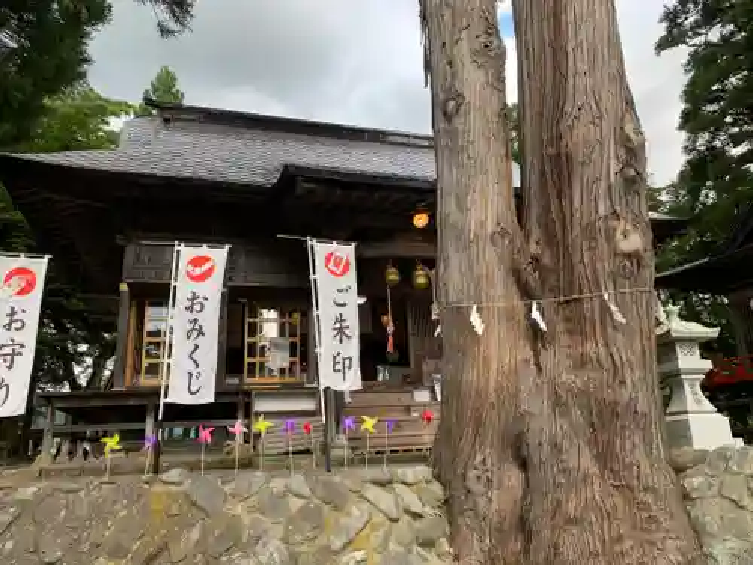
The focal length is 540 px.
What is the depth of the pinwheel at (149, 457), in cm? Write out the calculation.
Endpoints: (151, 433), (145, 476)
True span ≈ 38.6 cm
Apparent span = √((151 − 145)² + (476 − 433)²) = 43 px
Depth = focal length × true span / apparent span = 540 × 38.6 / 43 = 484.7 cm
